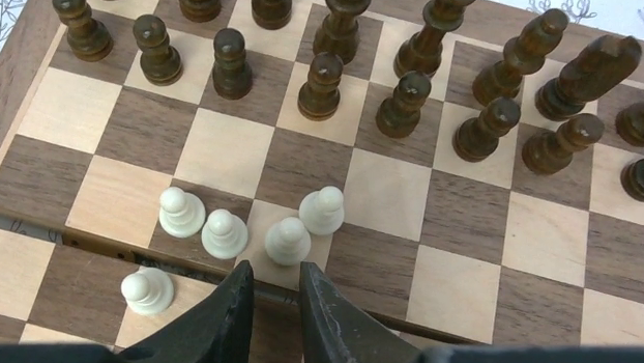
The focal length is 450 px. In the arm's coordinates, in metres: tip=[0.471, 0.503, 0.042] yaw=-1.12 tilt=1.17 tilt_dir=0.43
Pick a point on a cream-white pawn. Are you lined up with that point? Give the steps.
Cream-white pawn: pixel (145, 287)
Spot straight below the gripper: (276, 275)
Offset right in the image ≈ -0.039 m
Offset up in the image ≈ -0.007 m
Image right, in the arm's axes = (cos(yaw), sin(yaw)) = (cos(-1.12), sin(-1.12)) = (0.436, -0.900)
Image up, in the arm's axes = (-sin(yaw), cos(yaw)) = (0.900, 0.436)
Move = offset right * image right + offset up * image up = -0.039 * (0.436, -0.900) + (-0.007) * (0.900, 0.436) = (-0.023, 0.032) m
Target = tip + move = (0.471, 0.503) + (-0.023, 0.032) = (0.448, 0.535) m
Length of the move = sqrt((-0.023)^2 + 0.032^2) = 0.039 m
Lined up (within 0.02 m)? 0.039 >= 0.02, so no
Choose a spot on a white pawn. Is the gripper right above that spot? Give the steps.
White pawn: pixel (322, 212)
Spot straight below the gripper: (276, 275)
Offset right in the image ≈ 0.015 m
Offset up in the image ≈ 0.020 m
Image right, in the arm's axes = (cos(yaw), sin(yaw)) = (cos(-1.12), sin(-1.12)) = (0.436, -0.900)
Image up, in the arm's axes = (-sin(yaw), cos(yaw)) = (0.900, 0.436)
Move = offset right * image right + offset up * image up = 0.015 * (0.436, -0.900) + 0.020 * (0.900, 0.436) = (0.025, -0.005) m
Target = tip + move = (0.471, 0.503) + (0.025, -0.005) = (0.496, 0.498) m
Length of the move = sqrt(0.025^2 + (-0.005)^2) = 0.025 m
Lined up (within 0.02 m)? 0.025 >= 0.02, so no
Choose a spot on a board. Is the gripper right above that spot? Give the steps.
Board: pixel (496, 254)
Spot straight below the gripper: (276, 275)
Offset right in the image ≈ 0.080 m
Offset up in the image ≈ 0.008 m
Image right, in the arm's axes = (cos(yaw), sin(yaw)) = (cos(-1.12), sin(-1.12)) = (0.436, -0.900)
Image up, in the arm's axes = (-sin(yaw), cos(yaw)) = (0.900, 0.436)
Move = offset right * image right + offset up * image up = 0.080 * (0.436, -0.900) + 0.008 * (0.900, 0.436) = (0.042, -0.069) m
Target = tip + move = (0.471, 0.503) + (0.042, -0.069) = (0.513, 0.434) m
Length of the move = sqrt(0.042^2 + (-0.069)^2) = 0.081 m
Lined up (within 0.02 m)? 0.081 >= 0.02, so no
